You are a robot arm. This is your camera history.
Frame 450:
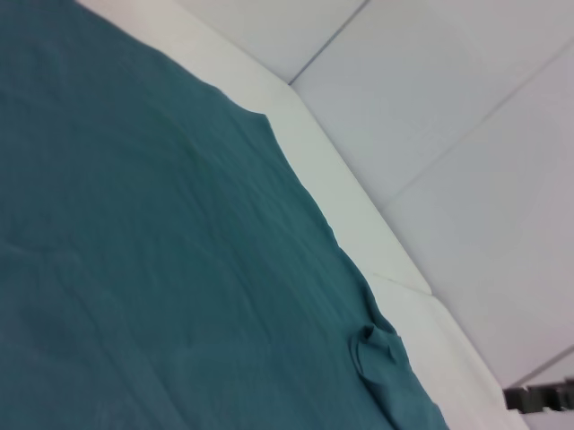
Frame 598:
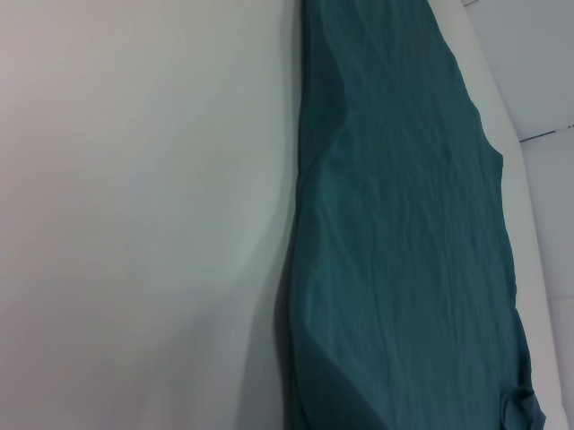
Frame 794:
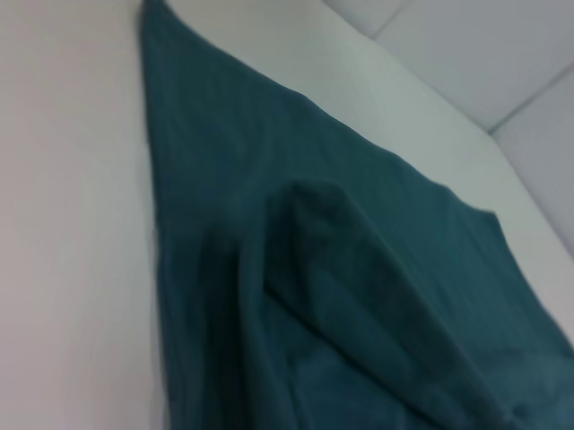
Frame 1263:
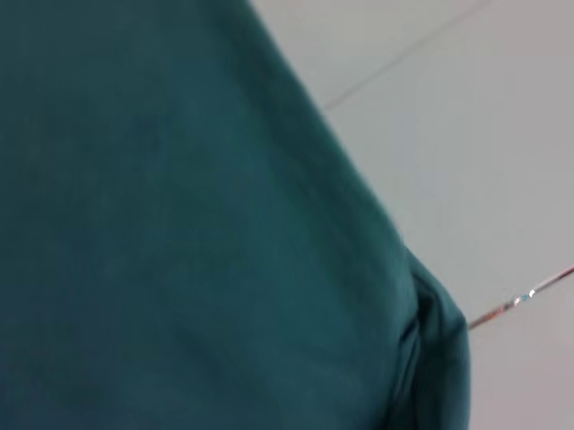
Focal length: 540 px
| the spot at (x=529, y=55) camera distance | 28.0 in |
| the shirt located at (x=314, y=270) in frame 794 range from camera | 12.8 in |
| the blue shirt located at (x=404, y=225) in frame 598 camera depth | 16.1 in |
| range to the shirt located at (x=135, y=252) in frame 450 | 14.6 in |
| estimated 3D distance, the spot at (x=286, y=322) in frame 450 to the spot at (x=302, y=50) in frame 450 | 31.9 in |
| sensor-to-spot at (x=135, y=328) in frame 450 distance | 12.6 in |
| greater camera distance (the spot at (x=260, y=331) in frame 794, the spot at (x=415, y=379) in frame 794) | The spot at (x=415, y=379) in frame 794 |
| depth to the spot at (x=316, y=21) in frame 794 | 30.1 in |
